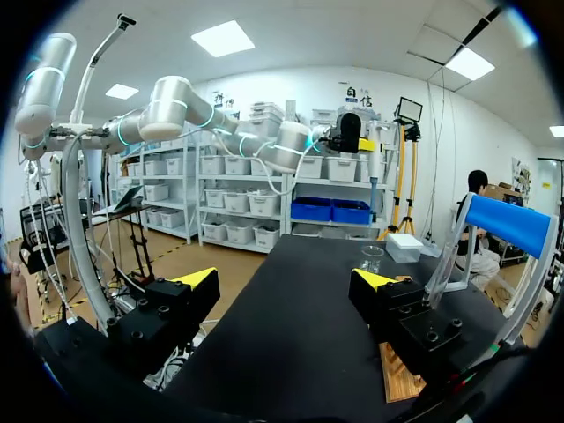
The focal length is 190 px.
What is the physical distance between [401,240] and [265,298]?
1.643 feet

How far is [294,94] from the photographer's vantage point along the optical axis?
2245 millimetres

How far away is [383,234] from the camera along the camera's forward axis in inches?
67.89

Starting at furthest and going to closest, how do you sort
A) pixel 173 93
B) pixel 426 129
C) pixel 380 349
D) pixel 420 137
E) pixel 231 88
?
1. pixel 231 88
2. pixel 426 129
3. pixel 420 137
4. pixel 173 93
5. pixel 380 349

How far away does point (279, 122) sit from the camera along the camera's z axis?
6.837ft

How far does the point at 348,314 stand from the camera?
0.324m

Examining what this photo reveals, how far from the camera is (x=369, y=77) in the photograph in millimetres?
1952

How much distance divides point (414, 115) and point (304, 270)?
5.964ft

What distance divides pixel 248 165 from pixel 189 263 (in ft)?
4.405

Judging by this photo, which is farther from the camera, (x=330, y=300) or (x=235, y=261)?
(x=235, y=261)

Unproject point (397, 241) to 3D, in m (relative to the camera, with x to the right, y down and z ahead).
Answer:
(0.383, 0.124, 0.552)

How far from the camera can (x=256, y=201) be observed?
1.946 m

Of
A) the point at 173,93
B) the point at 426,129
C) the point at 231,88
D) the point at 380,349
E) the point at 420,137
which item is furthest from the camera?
the point at 231,88

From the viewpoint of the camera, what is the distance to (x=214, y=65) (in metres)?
2.052

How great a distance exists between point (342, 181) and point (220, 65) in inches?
95.77

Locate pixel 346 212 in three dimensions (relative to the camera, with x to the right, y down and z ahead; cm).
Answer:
(61.2, 7.0, 180.3)

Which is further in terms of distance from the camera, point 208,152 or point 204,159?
point 208,152

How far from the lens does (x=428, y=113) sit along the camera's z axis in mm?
1832

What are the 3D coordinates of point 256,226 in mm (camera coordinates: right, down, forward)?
(-357, 259, 2266)

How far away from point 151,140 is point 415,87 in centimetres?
308.6

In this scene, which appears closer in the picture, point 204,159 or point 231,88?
point 204,159

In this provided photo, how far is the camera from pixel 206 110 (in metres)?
0.549

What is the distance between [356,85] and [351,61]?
1.197 feet
